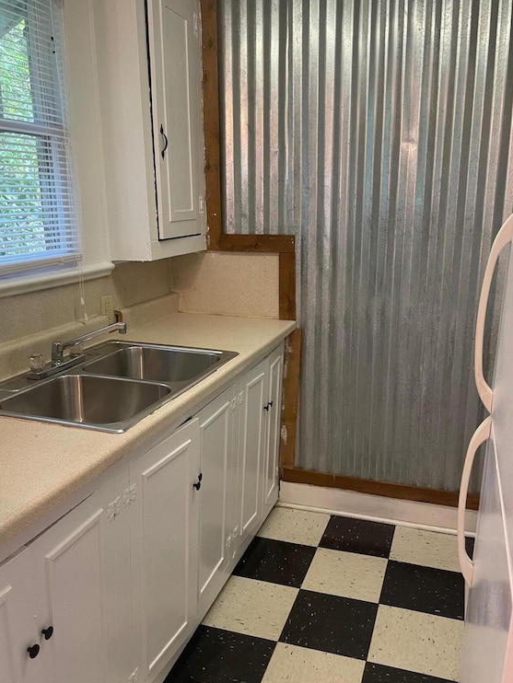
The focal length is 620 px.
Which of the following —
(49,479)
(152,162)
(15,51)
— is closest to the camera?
(49,479)

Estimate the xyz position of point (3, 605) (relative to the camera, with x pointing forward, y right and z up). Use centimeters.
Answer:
(111, -46, -48)

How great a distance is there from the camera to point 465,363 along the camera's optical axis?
103 inches

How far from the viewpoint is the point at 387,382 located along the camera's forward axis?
272 cm

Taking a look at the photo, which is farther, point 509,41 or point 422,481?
point 422,481

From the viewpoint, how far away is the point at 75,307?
230 centimetres

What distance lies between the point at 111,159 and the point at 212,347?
0.81 metres

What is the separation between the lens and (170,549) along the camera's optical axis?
1.79m

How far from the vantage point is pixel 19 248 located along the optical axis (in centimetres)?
203

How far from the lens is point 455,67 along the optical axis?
238 cm

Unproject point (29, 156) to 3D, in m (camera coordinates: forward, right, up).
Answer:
(2.05, -0.75, 0.61)

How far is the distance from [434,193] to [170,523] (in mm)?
1639

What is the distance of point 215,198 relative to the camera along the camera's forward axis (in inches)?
110

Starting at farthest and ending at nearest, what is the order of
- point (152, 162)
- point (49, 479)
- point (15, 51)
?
point (152, 162) → point (15, 51) → point (49, 479)

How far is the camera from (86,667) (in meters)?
1.39

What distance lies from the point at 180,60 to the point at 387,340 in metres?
1.42

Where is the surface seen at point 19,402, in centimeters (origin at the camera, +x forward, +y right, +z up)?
(178, -68, -18)

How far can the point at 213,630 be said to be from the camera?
213 centimetres

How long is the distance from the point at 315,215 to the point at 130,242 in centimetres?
80

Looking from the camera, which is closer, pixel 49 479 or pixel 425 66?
pixel 49 479

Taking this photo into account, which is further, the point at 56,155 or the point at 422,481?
the point at 422,481

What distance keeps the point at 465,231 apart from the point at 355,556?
1407 mm

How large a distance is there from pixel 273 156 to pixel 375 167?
0.44m
